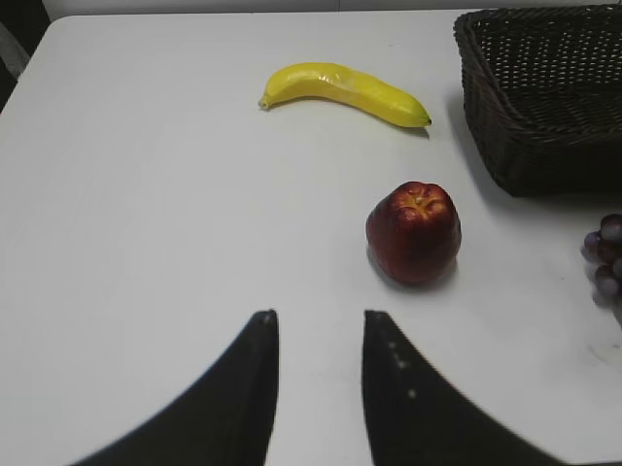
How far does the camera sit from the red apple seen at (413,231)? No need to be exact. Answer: approximately 333 mm
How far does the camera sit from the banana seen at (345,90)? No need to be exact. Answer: approximately 507 mm
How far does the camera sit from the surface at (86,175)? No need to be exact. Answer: approximately 470 mm
